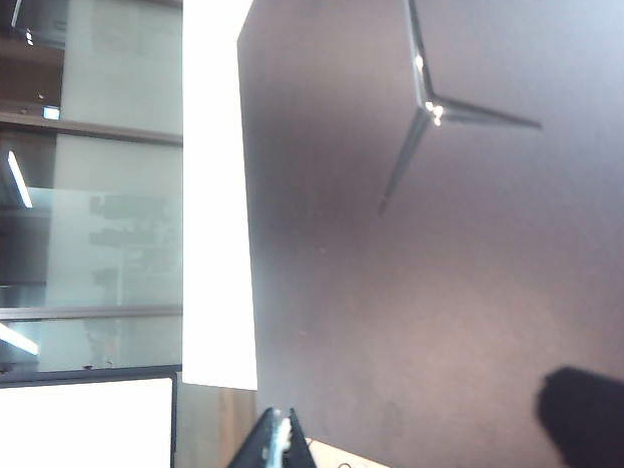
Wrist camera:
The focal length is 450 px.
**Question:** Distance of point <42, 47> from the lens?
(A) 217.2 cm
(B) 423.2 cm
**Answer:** A

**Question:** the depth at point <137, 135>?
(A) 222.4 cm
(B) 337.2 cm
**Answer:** A

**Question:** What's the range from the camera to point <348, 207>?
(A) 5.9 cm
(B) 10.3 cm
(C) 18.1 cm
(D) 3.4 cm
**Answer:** C

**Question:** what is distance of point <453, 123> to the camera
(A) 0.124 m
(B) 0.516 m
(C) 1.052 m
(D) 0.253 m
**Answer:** A

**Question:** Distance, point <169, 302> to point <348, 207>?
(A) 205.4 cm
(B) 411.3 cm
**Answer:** A

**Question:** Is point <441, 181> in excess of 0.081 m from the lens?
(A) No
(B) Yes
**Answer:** B

